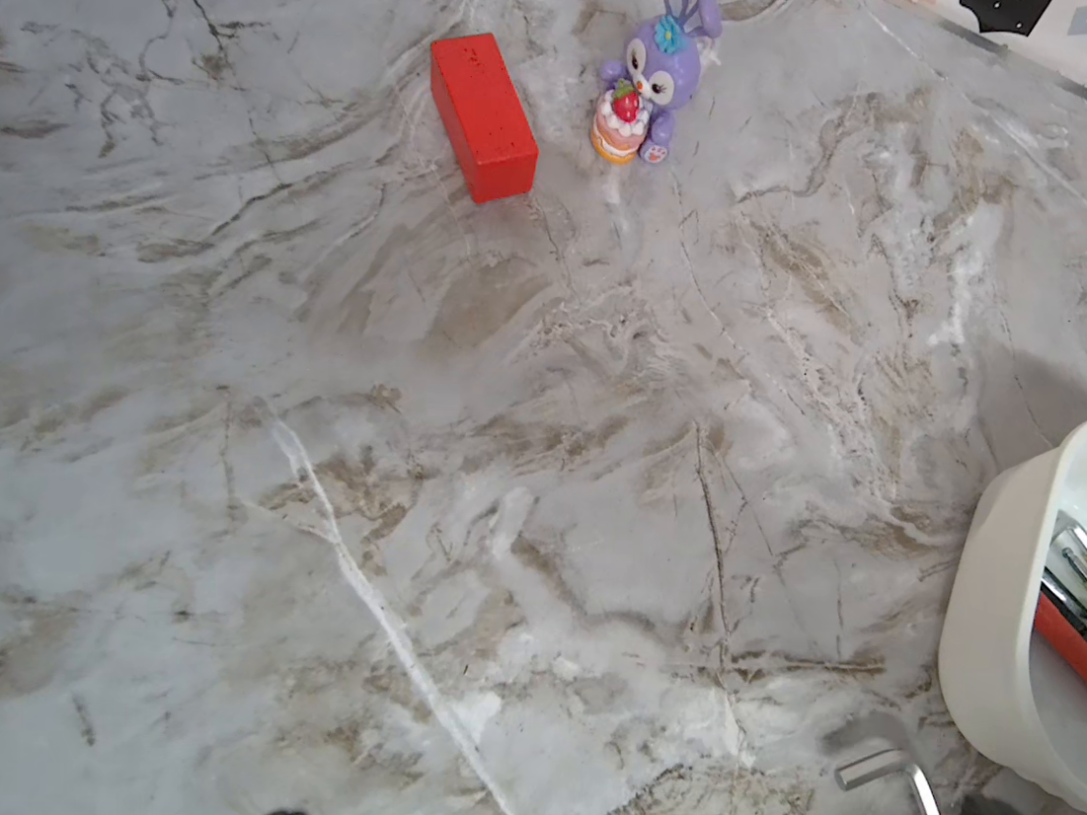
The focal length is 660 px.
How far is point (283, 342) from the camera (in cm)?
27.0
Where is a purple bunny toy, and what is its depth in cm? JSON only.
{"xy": [656, 62], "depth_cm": 29.2}
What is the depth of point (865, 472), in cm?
33.0
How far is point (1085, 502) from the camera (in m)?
0.351
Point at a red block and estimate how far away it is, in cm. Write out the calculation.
Location: (483, 115)
Endpoints: (445, 131), (520, 101)
Size in the image = √((520 - 445)² + (131 - 101)²) = 81 px
Actual size ≈ 3.5 cm
Distance from the camera = focal length × actual size / size in the image = 660 × 3.5 / 81 = 28.5 cm
